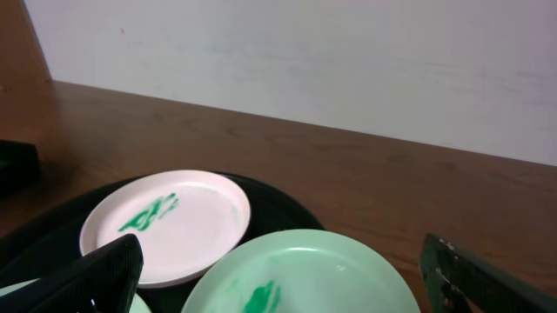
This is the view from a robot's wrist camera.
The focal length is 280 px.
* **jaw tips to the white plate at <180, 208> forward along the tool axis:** 9 inches
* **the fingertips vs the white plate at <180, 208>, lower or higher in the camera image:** Lower
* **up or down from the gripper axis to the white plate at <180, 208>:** Down
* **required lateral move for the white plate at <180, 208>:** Left
